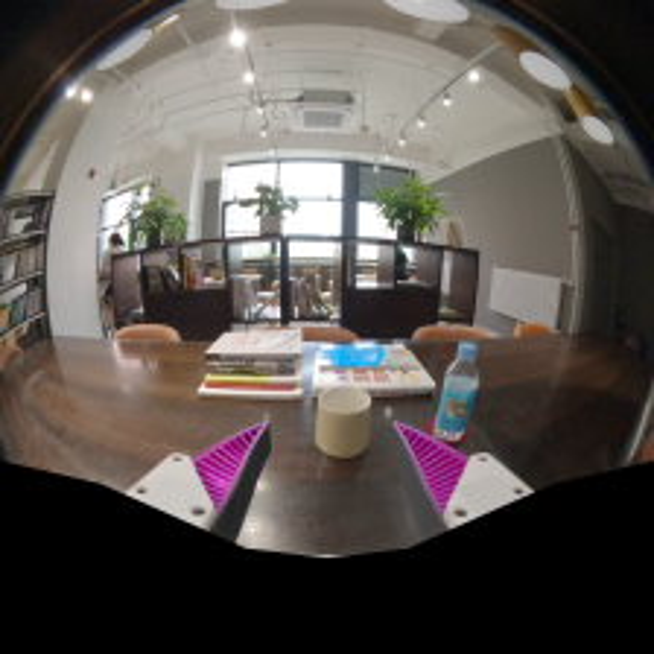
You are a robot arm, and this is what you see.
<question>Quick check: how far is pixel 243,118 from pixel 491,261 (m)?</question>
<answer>5.389</answer>
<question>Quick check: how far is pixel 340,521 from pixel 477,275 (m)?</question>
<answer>1.949</answer>
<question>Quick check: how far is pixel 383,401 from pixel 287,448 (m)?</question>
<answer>0.238</answer>
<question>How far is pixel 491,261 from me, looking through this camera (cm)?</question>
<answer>345.1</answer>
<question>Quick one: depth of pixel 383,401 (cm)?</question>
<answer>52.5</answer>
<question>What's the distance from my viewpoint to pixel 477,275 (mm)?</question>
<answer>1699</answer>
